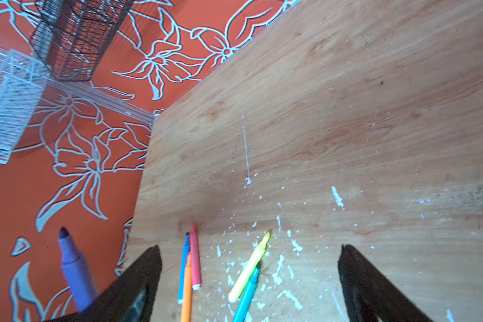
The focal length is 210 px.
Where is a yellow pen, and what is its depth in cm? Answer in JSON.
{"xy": [235, 293], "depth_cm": 33.9}
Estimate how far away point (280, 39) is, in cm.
48.4
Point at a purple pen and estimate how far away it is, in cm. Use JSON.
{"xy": [74, 266], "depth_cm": 16.8}
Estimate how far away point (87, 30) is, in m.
0.557
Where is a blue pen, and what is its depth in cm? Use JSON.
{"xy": [187, 247], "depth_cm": 46.7}
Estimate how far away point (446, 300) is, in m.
0.193
